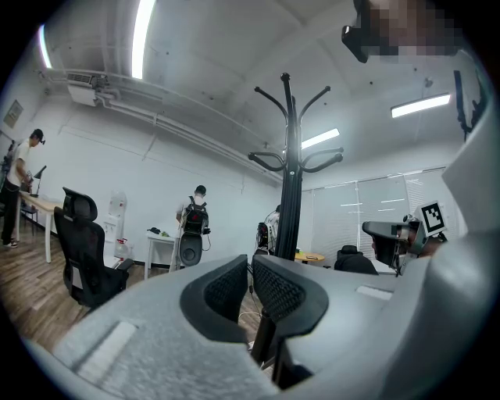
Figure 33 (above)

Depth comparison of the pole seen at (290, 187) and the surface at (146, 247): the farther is the surface at (146, 247).
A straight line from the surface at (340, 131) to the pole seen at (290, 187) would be 11.6 ft long.
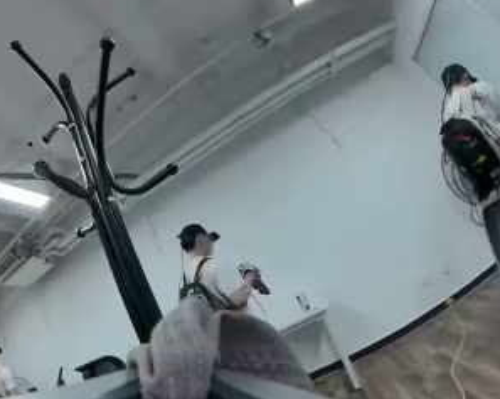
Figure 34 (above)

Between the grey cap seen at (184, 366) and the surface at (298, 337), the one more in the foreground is the grey cap seen at (184, 366).
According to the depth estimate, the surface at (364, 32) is 10.0 ft from the camera.
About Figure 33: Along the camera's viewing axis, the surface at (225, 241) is 9.3 ft out.
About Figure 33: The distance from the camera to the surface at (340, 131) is 7.9 ft.
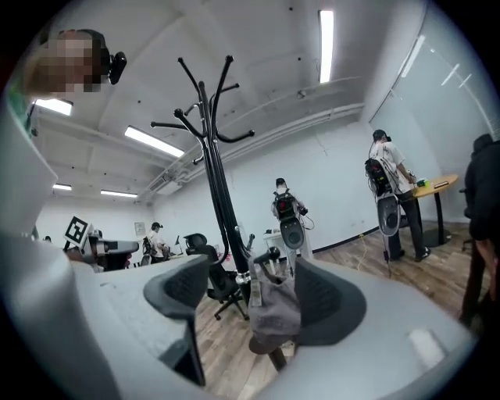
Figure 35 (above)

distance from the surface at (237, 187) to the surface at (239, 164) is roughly 2.2 ft
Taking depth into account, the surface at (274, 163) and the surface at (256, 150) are 2.1 ft apart.
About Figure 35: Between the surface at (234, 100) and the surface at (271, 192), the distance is 8.1 ft.
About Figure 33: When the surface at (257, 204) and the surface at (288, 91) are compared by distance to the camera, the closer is the surface at (288, 91).
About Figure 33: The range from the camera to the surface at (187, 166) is 8.2 ft.
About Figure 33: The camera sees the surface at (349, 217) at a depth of 7.0 ft.
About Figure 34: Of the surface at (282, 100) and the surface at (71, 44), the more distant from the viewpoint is the surface at (282, 100).
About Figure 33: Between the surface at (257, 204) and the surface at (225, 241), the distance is 4.9 ft.
